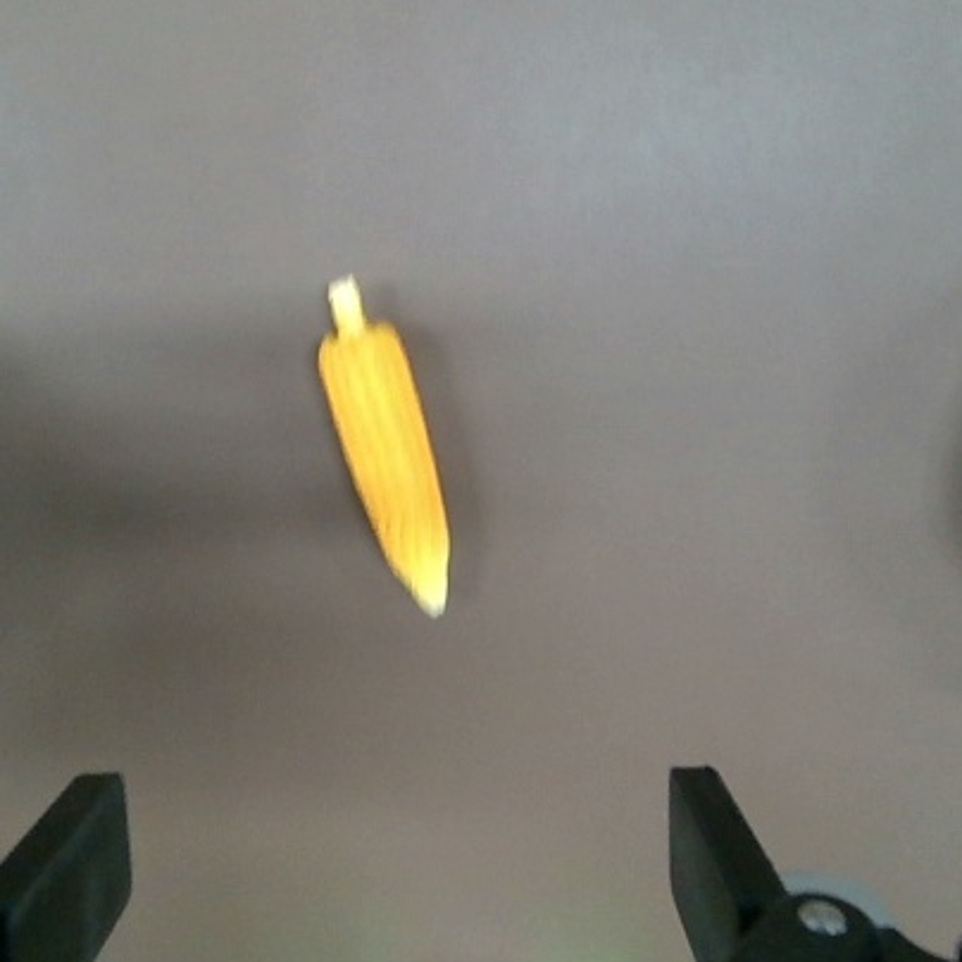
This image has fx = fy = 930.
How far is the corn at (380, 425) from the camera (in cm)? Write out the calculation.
True span ~ 21.5 cm
Edge pixels: (339, 279), (435, 616)
Span in the image = sqrt((435 - 339)**2 + (616 - 279)**2) = 350 px
Depth = focal length * true span / span in the image = 930 * 21.5 / 350 = 57.1 cm
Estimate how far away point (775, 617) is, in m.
0.594
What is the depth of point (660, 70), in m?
0.516
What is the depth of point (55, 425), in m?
0.592
